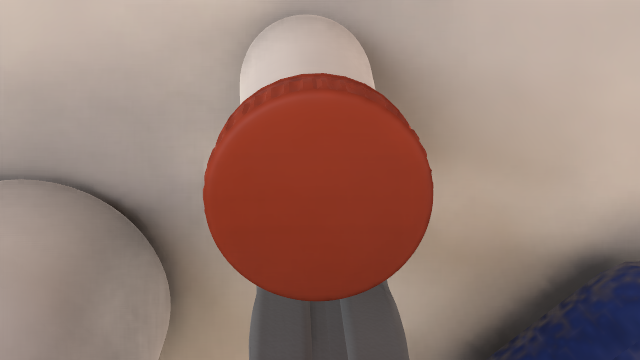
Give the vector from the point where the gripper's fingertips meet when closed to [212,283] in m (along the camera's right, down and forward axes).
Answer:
(-0.033, 0.022, 0.026)

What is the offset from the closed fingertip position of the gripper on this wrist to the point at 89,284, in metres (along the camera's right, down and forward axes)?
(-0.054, 0.013, -0.023)

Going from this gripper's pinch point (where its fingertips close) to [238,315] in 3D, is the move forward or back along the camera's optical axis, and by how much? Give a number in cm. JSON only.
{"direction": "forward", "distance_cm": 3.1}

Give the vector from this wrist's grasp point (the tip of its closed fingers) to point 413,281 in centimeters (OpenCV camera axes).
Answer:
(3.2, 2.2, 2.9)

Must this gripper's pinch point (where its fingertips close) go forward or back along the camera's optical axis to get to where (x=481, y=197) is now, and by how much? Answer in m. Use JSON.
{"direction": "forward", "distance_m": 0.019}

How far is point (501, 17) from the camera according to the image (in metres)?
0.168

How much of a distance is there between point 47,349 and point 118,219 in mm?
55

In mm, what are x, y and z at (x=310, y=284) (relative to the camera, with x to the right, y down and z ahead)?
(-1, 16, 92)

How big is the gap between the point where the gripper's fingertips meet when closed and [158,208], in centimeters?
5.0

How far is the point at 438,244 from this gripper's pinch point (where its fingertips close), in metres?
0.047

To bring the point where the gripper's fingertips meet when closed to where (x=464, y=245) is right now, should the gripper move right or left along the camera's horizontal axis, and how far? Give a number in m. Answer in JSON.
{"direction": "right", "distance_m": 0.048}

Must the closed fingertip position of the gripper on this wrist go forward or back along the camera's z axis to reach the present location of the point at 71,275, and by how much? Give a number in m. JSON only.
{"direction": "back", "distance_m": 0.026}

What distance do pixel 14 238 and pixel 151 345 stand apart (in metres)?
0.046

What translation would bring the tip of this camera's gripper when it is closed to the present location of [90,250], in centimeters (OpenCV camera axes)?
(-5.7, 0.6, -1.4)

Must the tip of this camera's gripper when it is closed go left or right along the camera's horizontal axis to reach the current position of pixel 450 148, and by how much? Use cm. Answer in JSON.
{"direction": "right", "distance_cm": 4.1}

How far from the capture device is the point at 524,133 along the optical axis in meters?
0.180

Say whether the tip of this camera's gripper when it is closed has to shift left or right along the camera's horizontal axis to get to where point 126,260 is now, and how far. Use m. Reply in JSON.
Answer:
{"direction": "left", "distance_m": 0.051}

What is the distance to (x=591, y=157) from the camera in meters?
0.184

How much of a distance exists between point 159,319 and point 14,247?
4.9 centimetres

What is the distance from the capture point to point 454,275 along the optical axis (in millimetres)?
197
